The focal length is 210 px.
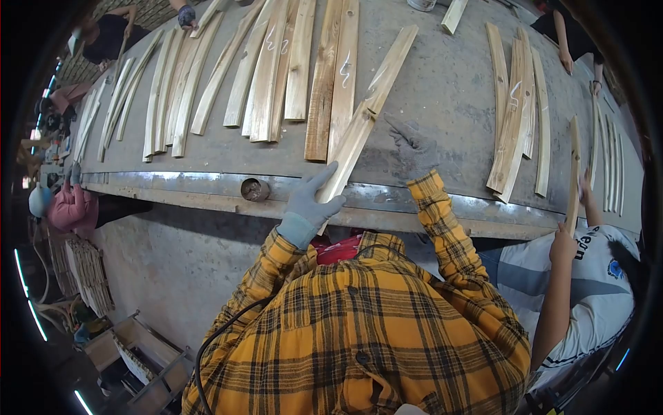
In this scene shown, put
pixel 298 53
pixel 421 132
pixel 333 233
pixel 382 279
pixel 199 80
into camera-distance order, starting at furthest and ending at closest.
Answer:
pixel 333 233 → pixel 199 80 → pixel 298 53 → pixel 421 132 → pixel 382 279

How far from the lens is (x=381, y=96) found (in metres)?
0.365

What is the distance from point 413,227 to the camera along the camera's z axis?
48.1cm

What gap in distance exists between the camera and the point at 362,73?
0.458 meters

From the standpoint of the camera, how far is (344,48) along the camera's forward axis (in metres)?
0.436

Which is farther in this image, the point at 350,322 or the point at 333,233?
the point at 333,233

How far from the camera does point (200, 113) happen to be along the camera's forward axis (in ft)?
1.635

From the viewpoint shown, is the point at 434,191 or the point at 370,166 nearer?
the point at 434,191

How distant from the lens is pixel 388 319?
18.8 centimetres

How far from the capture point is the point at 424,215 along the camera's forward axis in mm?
374

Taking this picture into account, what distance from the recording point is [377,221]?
1.594 feet

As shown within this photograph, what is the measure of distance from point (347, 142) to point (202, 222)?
151.2 cm

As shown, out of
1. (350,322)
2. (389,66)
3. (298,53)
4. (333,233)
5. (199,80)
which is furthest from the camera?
(333,233)

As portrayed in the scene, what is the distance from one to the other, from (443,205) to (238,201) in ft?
1.557

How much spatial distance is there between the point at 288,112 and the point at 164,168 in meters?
0.495

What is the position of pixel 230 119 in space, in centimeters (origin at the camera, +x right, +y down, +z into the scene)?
(-27.7, -23.7, 48.3)

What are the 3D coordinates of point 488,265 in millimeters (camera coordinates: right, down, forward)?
(556, 205, 595)

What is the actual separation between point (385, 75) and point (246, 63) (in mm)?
394

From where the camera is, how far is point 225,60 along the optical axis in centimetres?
47.4

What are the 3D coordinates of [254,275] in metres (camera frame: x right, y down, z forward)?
(-0.129, 0.109, 0.316)

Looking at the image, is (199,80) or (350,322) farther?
(199,80)

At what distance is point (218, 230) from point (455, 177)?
1.511m

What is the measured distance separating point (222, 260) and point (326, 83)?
1.474 m
